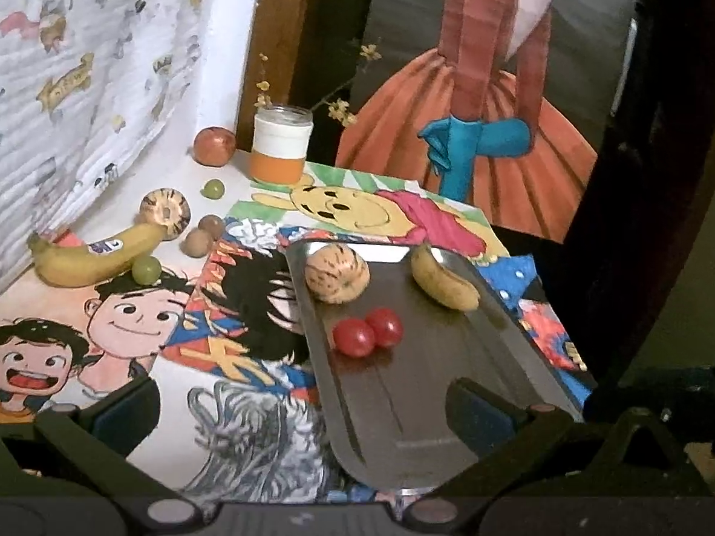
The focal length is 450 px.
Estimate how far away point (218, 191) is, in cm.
55.8
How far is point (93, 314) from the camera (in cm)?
31.7
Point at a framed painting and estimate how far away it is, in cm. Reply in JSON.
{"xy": [510, 35], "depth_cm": 77.4}
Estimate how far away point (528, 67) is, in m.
0.800
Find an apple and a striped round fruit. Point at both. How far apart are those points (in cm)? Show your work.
Apple: at (213, 147), depth ≈ 64.5 cm
Striped round fruit: at (334, 271), depth ≈ 37.1 cm
Offset in the image plane ≈ 24.5 cm
Depth offset = 64.5 − 37.1 = 27.4 cm
Straight-line distance = √(offset in the image plane² + depth offset²) = √(24.5² + 27.4²) = 36.8 cm
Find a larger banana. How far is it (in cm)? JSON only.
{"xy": [98, 255], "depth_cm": 33.4}
